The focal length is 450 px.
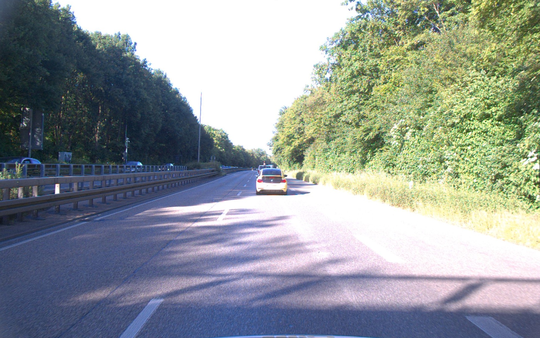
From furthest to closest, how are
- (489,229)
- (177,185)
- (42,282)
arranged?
(177,185)
(489,229)
(42,282)

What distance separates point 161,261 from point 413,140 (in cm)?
2113

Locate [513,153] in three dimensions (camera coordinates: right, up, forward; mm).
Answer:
(7921, 413, 15046)

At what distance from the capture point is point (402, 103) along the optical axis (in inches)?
1263

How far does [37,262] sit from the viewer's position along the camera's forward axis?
7.31m

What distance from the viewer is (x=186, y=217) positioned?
45.3ft

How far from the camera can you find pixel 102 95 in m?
66.6

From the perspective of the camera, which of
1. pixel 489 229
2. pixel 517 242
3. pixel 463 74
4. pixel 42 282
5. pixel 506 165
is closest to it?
pixel 42 282

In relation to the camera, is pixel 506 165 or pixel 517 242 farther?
pixel 506 165

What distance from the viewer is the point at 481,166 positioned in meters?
16.3

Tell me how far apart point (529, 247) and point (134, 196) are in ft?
55.2

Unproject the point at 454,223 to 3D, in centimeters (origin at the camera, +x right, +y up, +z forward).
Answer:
(523, -159, 1318)

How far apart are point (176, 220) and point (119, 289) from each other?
749cm

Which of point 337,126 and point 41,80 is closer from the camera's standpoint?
point 41,80

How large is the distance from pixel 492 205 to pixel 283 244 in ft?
22.0

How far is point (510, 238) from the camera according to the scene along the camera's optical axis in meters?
10.4

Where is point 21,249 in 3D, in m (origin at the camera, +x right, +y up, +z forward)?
(-4.67, -1.47, 8.38)

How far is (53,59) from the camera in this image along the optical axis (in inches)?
1546

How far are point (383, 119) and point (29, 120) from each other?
35.5 m

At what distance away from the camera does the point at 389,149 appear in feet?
107

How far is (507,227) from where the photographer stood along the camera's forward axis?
432 inches

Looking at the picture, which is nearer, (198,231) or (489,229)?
(198,231)

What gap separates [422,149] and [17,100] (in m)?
36.8
